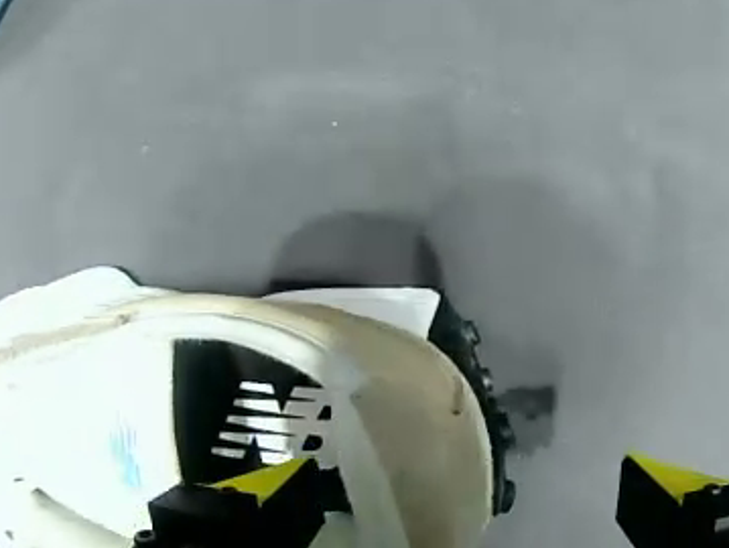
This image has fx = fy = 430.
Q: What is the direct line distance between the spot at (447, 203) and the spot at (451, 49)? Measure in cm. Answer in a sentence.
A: A string stretched from the spot at (447, 203) to the spot at (451, 49) would measure 7.6 cm.
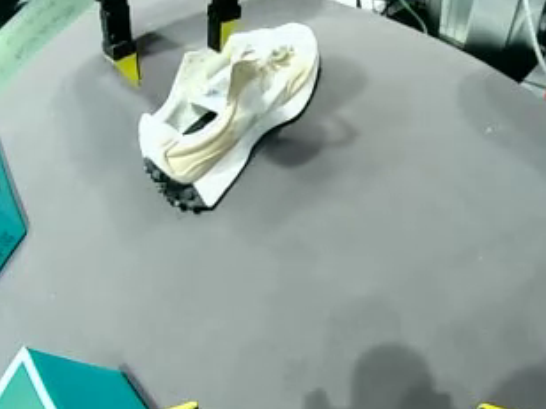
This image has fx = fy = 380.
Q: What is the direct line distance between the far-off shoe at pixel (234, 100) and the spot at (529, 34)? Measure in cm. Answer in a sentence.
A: A string stretched from the far-off shoe at pixel (234, 100) to the spot at (529, 34) would measure 78.2 cm.
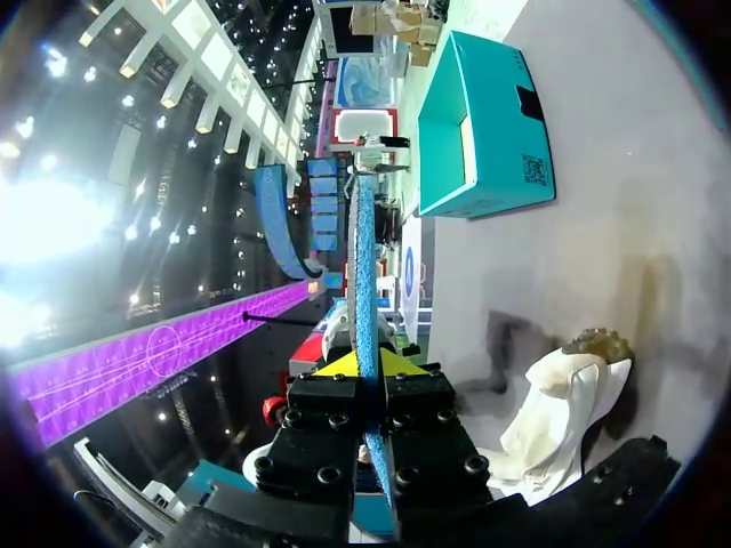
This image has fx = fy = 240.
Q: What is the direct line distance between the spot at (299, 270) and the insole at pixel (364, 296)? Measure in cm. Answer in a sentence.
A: A string stretched from the spot at (299, 270) to the insole at pixel (364, 296) would measure 849.0 cm.
